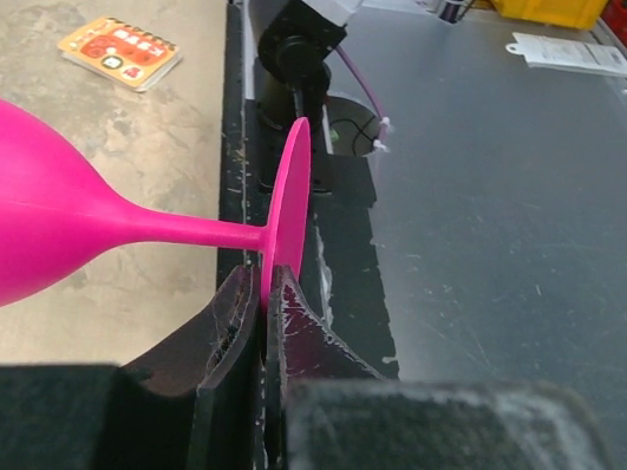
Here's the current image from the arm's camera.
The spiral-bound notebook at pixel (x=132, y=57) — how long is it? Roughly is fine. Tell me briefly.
around 11 centimetres

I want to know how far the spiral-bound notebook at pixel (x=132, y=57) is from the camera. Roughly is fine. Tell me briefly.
The depth is 55 centimetres.

